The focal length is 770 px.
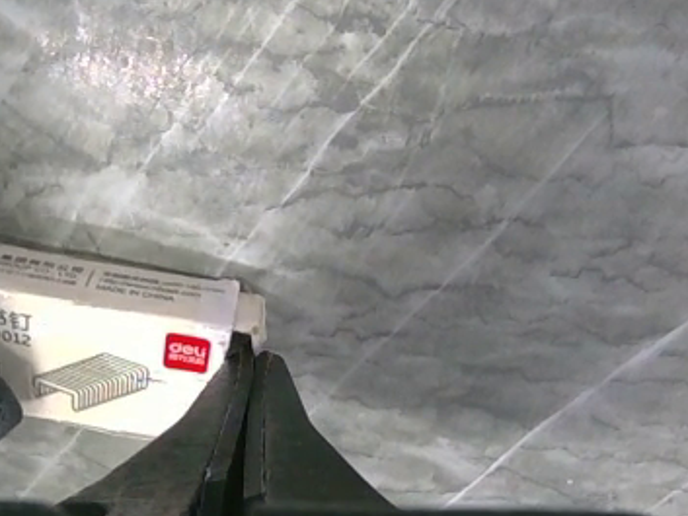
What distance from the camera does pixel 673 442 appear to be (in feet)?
0.54

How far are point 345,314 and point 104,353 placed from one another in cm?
4.7

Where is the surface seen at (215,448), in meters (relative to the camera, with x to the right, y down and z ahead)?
(-0.016, 0.024, 0.093)

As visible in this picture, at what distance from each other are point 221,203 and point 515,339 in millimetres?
63

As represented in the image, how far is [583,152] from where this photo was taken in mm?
135

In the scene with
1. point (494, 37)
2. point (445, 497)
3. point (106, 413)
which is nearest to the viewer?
point (494, 37)

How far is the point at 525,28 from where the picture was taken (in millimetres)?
125

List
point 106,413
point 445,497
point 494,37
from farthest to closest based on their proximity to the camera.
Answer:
point 445,497 > point 106,413 > point 494,37

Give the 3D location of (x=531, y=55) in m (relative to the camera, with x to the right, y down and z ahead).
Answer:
(0.030, -0.033, 0.127)

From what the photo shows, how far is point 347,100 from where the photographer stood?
0.13 meters

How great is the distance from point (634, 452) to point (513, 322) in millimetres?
43

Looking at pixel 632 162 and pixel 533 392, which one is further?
pixel 533 392

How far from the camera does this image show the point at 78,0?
125 millimetres

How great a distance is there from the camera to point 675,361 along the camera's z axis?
15.4cm

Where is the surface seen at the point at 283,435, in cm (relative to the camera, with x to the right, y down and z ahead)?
(-0.8, 2.3, 9.9)

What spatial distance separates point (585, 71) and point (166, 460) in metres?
0.09

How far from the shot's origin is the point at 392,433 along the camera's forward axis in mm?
166

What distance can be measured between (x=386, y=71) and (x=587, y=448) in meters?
0.09

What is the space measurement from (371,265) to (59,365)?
62 mm

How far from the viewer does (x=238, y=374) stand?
0.416 feet

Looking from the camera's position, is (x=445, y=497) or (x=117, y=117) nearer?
(x=117, y=117)

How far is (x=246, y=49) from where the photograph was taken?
0.13m

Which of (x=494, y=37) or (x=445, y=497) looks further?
(x=445, y=497)
